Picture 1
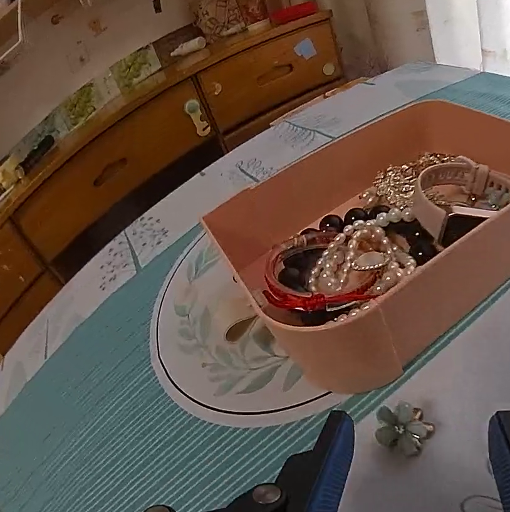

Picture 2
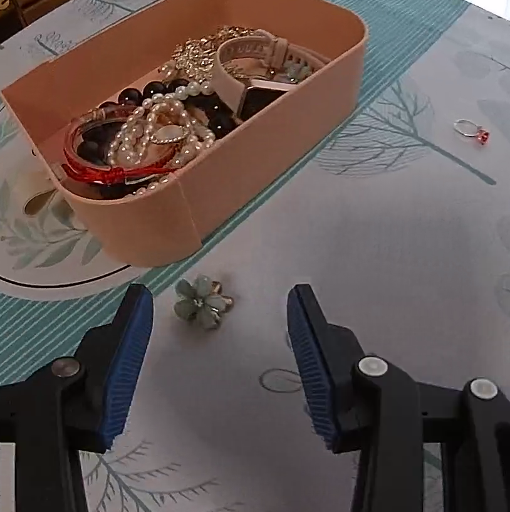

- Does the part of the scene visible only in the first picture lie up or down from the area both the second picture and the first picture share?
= up
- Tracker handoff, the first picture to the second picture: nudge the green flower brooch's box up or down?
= up
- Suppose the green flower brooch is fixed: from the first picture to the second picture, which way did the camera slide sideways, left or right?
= right
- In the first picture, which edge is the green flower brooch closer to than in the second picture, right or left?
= right
